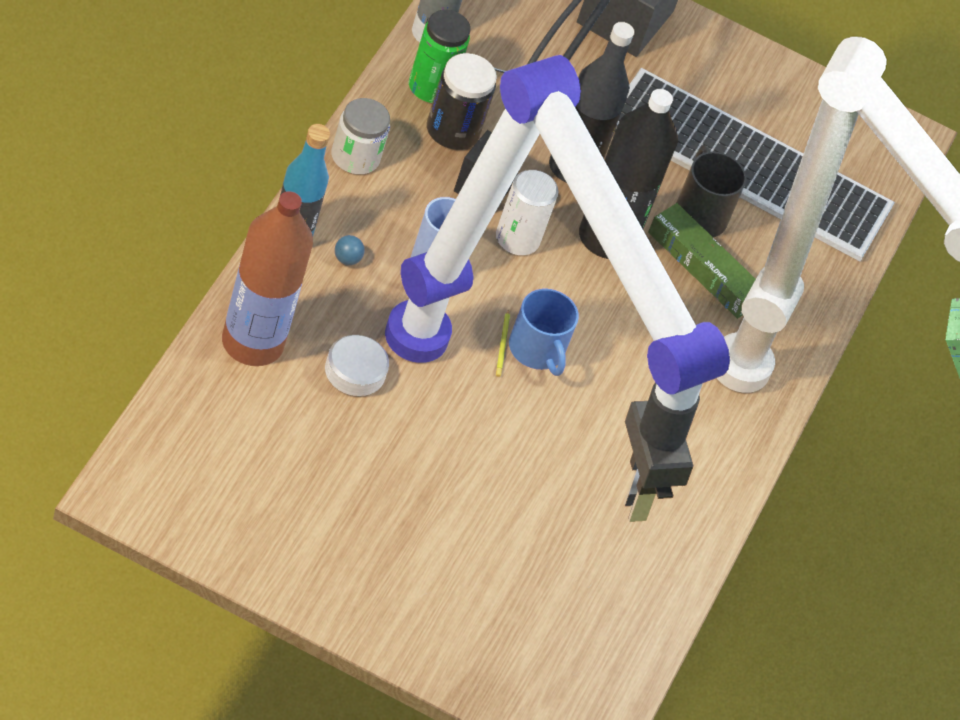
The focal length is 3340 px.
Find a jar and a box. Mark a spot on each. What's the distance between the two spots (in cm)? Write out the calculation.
Jar: pixel (361, 136), depth ≈ 476.5 cm
Box: pixel (703, 257), depth ≈ 483.0 cm
Offset in the image plane ≈ 52.1 cm
Depth offset = 483.0 − 476.5 = 6.5 cm
Straight-line distance = √(offset in the image plane² + depth offset²) = √(52.1² + 6.5²) = 52.5 cm
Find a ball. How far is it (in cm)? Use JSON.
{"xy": [349, 250], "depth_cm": 469.8}
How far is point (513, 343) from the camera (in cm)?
468.8
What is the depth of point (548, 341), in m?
4.640
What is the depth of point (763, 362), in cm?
474.1
